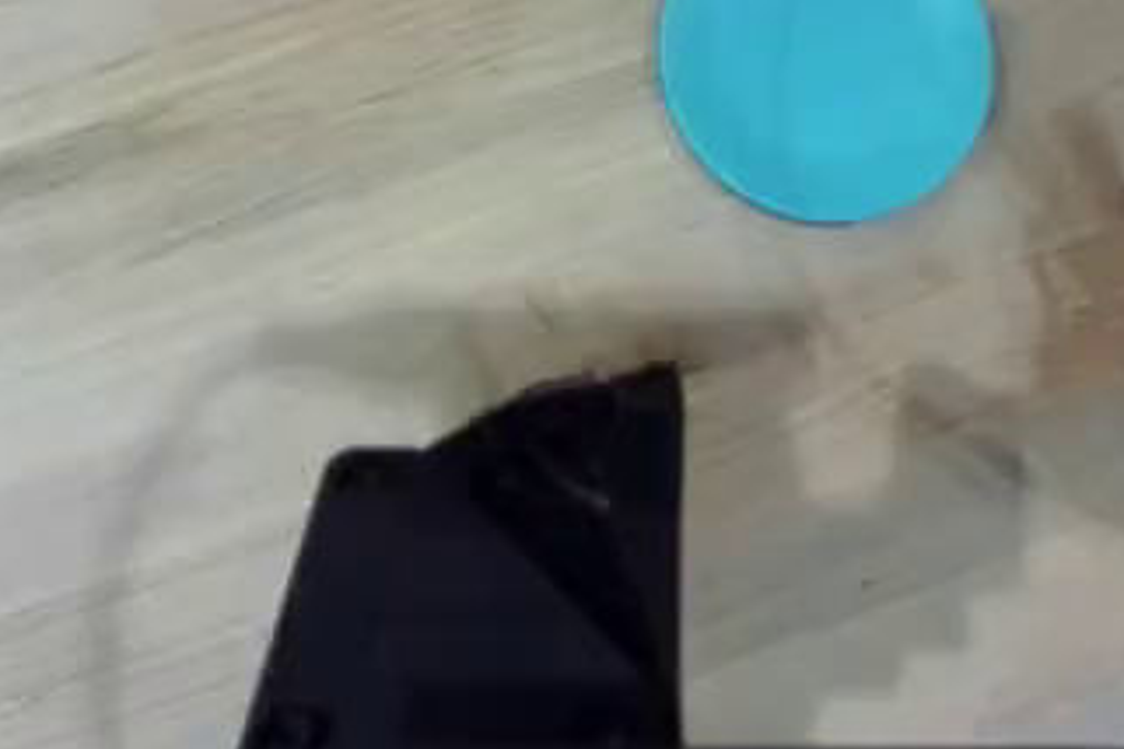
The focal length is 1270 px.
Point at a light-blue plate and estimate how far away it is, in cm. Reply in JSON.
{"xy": [828, 50], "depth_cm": 43.3}
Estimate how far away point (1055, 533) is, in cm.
42.8
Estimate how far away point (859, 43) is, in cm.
43.4
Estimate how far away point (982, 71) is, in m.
0.436
